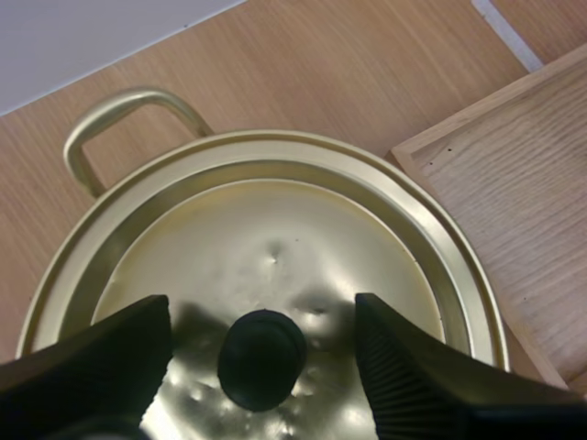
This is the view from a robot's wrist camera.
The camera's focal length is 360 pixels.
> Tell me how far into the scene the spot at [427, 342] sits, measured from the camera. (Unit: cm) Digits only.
8.2
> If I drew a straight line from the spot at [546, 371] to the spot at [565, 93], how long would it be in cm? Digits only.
17.0
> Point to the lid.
[276, 230]
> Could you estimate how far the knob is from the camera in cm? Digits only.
10.2
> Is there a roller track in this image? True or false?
False.
